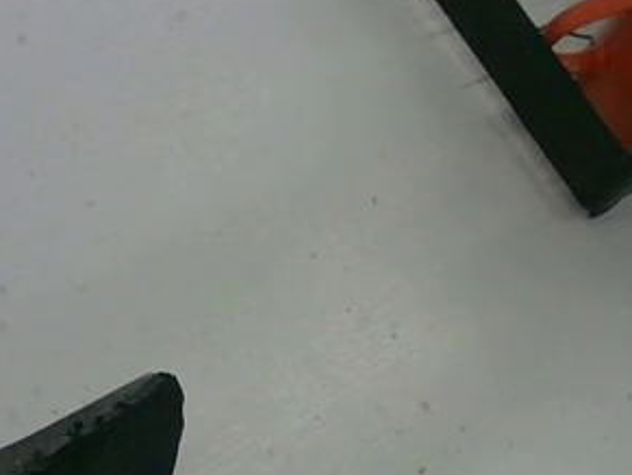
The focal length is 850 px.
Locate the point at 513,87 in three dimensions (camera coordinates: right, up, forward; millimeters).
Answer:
(103, 79, 438)

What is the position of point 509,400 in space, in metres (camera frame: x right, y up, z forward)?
(0.091, -0.077, 0.390)

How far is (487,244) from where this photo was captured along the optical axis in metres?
0.42

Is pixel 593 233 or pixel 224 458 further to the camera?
pixel 593 233

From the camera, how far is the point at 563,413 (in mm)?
391

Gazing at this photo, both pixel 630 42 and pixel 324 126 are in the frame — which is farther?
pixel 324 126

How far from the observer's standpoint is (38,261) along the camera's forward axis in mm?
384

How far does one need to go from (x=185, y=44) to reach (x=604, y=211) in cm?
23.2

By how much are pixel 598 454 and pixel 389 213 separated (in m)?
0.15

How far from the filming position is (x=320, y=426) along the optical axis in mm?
372

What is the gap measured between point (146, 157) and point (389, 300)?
13.1cm

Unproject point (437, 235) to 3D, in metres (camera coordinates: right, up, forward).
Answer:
(0.061, 0.001, 0.421)

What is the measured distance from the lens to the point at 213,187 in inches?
16.25

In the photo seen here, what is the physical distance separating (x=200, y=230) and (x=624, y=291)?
216 millimetres

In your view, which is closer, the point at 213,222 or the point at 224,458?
the point at 224,458

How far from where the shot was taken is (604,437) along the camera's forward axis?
39.0 cm

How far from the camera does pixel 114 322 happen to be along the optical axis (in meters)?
0.38

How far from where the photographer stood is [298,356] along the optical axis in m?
0.38

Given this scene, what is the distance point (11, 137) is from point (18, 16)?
66mm

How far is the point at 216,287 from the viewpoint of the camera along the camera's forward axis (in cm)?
39.2

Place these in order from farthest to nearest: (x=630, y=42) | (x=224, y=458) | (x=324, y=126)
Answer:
(x=324, y=126) → (x=630, y=42) → (x=224, y=458)

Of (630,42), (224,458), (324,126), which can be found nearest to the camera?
(224,458)

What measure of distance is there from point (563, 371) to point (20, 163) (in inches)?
10.54
